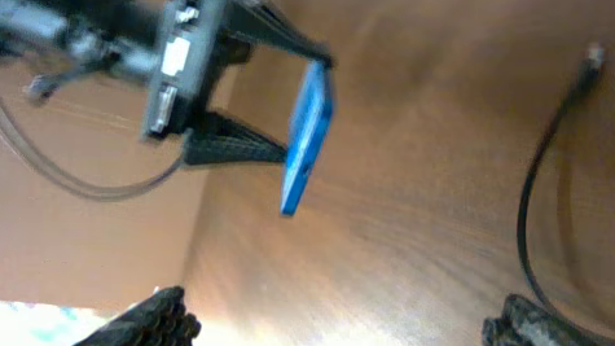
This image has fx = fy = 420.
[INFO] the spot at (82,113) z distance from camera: 34.8 in
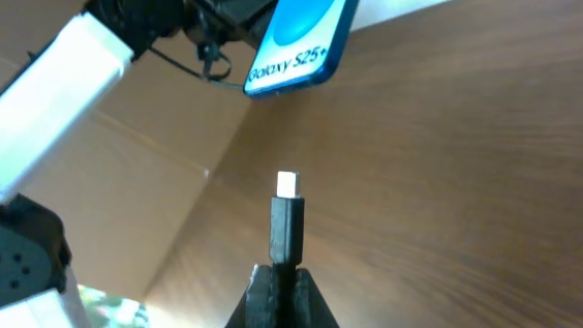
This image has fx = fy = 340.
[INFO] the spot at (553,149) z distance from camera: 12.2 in
